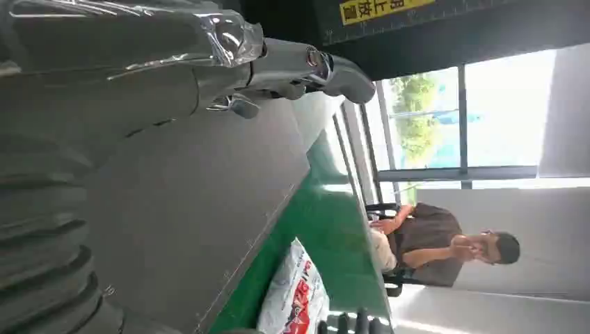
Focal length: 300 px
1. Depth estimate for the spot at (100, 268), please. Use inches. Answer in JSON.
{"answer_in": 8.3}
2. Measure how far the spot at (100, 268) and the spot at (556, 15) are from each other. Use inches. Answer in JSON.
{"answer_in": 17.0}
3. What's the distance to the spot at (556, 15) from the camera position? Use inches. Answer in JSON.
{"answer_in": 10.5}
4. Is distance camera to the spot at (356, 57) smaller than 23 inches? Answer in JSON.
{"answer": true}
